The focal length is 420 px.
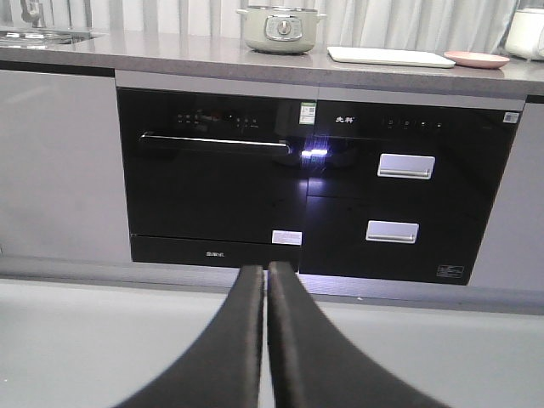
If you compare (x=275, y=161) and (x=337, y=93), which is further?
(x=275, y=161)

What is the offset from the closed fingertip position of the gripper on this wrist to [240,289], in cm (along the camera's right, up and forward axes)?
(-0.6, 0.5, -2.0)

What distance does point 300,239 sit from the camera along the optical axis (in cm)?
142.4

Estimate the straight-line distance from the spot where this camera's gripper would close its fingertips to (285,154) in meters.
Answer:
1.159

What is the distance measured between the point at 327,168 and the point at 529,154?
59.7 centimetres

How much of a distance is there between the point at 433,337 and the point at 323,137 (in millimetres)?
752

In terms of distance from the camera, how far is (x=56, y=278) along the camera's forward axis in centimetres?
153.2

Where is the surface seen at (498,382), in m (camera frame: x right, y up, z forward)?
(0.686, -0.570, 1.234)

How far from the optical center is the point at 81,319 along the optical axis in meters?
1.370

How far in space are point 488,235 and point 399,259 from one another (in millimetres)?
293

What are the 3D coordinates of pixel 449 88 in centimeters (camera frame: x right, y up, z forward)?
(51.9, 27.1, 118.0)

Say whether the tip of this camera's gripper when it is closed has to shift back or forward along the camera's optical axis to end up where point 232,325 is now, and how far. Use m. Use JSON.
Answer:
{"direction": "back", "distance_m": 0.037}

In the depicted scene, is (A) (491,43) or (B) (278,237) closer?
(B) (278,237)

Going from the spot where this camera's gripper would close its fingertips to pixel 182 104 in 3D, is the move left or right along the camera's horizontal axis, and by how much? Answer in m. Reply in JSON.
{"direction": "left", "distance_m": 0.235}

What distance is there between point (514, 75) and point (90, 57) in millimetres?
1216

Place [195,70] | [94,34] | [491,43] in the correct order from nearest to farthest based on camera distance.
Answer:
[195,70] → [94,34] → [491,43]

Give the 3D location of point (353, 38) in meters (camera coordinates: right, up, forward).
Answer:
(0.374, 0.610, 1.749)

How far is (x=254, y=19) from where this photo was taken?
52.67 inches

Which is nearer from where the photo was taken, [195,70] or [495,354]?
[195,70]

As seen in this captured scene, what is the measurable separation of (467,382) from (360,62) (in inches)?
39.00

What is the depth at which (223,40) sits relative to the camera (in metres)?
1.628

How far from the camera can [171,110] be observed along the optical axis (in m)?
1.242

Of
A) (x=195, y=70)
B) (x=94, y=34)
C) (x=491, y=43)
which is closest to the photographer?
(x=195, y=70)

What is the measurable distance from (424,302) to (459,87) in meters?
0.773

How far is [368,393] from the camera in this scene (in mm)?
60

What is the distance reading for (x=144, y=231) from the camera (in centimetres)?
141.7

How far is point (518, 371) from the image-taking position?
1.272 m
